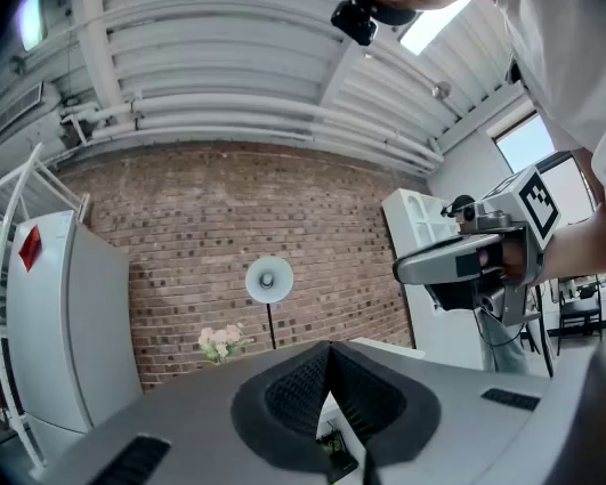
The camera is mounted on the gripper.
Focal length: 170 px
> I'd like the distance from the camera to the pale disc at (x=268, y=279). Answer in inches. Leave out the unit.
24.6
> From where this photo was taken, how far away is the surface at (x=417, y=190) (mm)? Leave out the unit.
2329
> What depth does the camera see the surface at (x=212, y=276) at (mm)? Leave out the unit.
1188
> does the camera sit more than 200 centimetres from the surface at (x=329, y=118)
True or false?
False
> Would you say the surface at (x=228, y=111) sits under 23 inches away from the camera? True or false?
False
